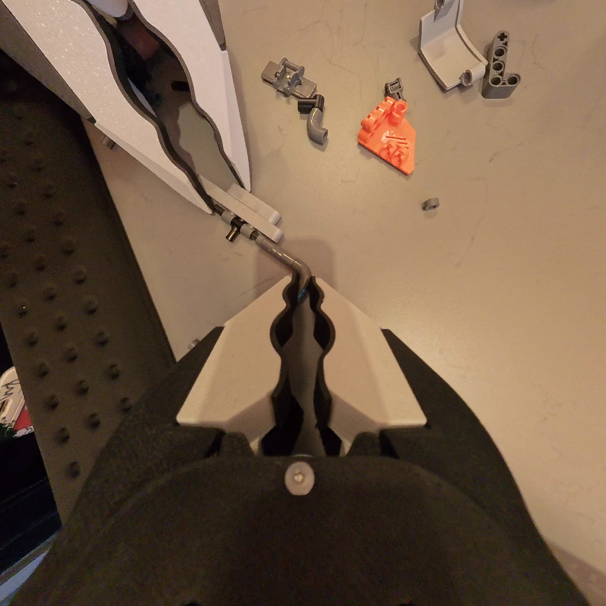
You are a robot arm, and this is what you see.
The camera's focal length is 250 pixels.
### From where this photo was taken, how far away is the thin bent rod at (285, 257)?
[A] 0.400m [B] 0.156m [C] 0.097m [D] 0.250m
B

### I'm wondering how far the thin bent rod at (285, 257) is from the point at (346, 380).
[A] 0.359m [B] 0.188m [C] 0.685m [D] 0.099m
D

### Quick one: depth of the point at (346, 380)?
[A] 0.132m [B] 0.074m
B

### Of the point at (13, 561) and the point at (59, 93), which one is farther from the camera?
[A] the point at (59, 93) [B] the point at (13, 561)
B

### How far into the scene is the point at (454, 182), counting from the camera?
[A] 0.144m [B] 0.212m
A

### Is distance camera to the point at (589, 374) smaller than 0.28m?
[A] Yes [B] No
A

